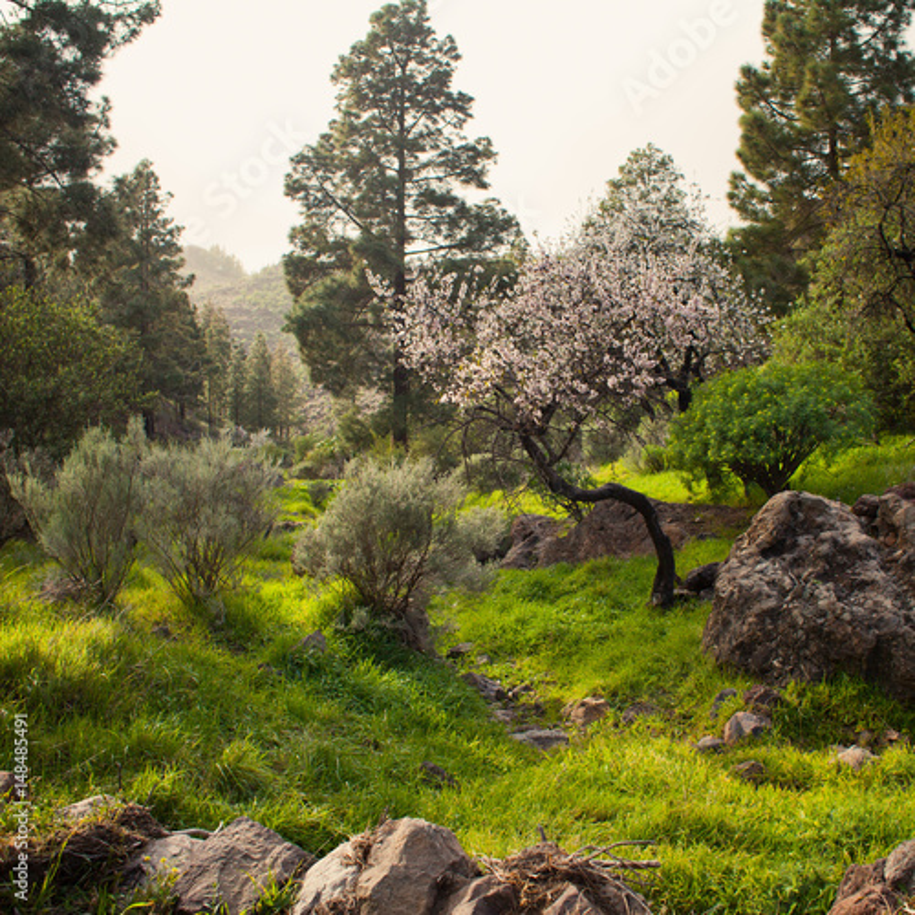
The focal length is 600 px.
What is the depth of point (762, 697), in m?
5.029
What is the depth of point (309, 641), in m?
5.609
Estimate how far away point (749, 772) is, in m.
4.066
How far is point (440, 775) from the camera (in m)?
4.031
